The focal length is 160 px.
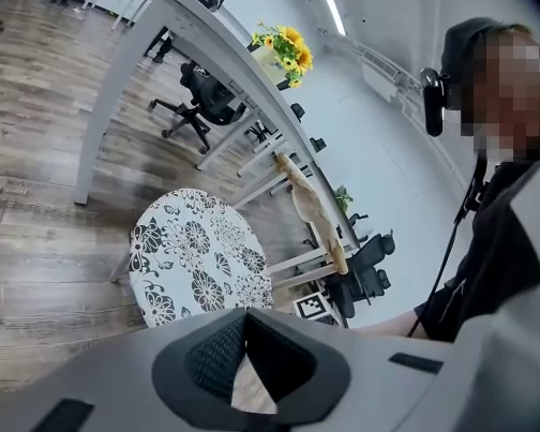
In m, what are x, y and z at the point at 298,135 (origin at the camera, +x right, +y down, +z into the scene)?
(0.115, -0.312, 0.607)

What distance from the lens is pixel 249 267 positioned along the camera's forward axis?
46.0 cm

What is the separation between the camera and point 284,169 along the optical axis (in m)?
0.454

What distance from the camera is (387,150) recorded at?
280.2 cm

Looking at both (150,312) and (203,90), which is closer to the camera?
(150,312)

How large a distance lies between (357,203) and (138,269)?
3330 mm

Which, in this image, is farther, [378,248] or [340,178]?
[340,178]

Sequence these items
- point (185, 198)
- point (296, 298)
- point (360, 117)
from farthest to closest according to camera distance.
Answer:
point (360, 117) > point (296, 298) > point (185, 198)

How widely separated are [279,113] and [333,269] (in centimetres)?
52.1

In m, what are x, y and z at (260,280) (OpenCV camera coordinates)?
(-0.024, 0.193, 0.465)

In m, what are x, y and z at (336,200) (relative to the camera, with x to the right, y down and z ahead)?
(0.484, -0.111, 1.159)

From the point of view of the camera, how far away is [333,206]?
116.4 centimetres

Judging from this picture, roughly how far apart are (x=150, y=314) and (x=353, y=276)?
1685 millimetres

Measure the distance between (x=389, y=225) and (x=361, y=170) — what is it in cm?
113.0

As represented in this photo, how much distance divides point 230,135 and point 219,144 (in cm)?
11.5

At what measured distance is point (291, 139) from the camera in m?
0.628

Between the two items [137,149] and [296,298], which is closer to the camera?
[137,149]

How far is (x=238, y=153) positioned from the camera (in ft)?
6.924

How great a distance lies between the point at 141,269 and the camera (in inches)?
7.60

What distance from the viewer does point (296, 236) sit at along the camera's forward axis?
2.442m

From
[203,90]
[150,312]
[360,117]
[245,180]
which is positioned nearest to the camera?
[150,312]

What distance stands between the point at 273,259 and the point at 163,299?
136.6 cm

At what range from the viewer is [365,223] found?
2638mm
